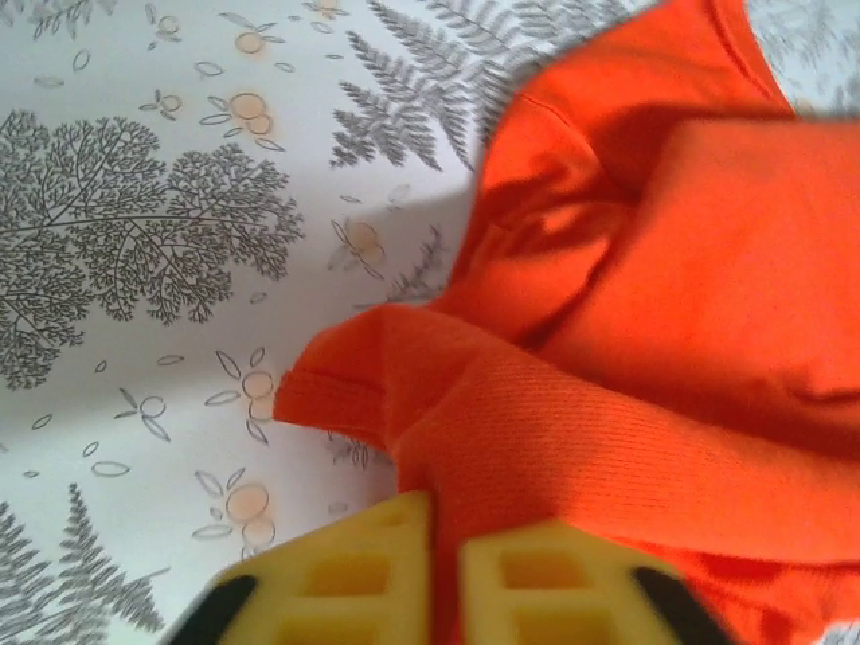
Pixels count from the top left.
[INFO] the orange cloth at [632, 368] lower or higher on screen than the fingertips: higher
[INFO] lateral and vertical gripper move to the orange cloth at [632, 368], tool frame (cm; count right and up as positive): (+6.6, -2.1)
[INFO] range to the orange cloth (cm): 18.0
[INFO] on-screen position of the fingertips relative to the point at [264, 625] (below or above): above
